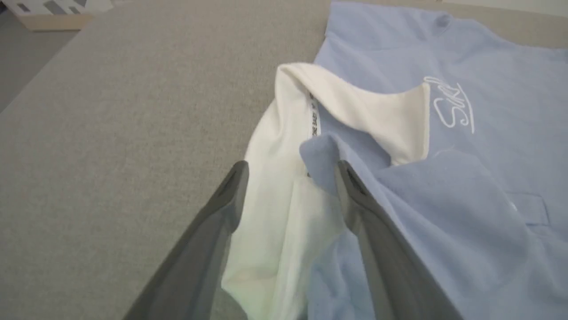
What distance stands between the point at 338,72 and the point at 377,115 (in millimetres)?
70

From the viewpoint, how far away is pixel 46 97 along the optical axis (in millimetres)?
224

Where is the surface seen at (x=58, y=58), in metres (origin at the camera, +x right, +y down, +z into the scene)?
(-0.276, -0.116, 0.258)

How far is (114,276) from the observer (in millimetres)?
142

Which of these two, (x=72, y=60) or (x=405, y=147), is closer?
(x=405, y=147)

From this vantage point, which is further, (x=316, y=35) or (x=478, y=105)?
(x=316, y=35)

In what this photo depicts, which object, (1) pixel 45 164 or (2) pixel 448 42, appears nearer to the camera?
(1) pixel 45 164

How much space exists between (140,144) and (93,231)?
0.074 meters

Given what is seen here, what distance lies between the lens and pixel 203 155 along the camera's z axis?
7.05 inches

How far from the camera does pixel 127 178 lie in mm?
173

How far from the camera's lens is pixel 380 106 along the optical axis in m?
0.165

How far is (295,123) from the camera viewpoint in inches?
6.64

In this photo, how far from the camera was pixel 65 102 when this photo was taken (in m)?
0.218

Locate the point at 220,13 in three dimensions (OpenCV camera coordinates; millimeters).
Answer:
(-83, -186, 292)

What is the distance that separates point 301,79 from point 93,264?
20.2 cm

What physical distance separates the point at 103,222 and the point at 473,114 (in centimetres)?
31.3

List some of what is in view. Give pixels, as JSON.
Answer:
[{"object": "collar", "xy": [289, 213]}]

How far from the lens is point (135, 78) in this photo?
8.98 inches
